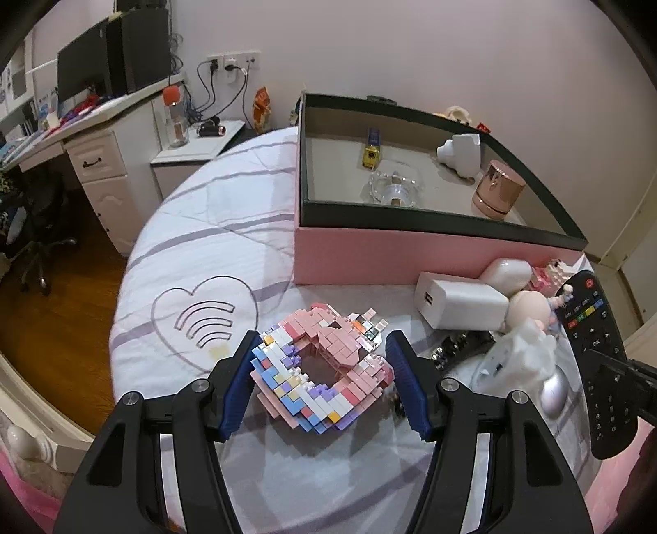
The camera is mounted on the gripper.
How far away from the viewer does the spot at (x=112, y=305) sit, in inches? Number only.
32.9
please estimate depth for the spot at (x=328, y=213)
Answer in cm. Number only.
11.5
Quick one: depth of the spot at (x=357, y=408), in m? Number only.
0.088
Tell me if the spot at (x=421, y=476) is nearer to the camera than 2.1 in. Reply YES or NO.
NO
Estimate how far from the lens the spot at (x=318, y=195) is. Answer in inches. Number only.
8.0
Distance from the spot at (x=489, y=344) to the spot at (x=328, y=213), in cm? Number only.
12.9
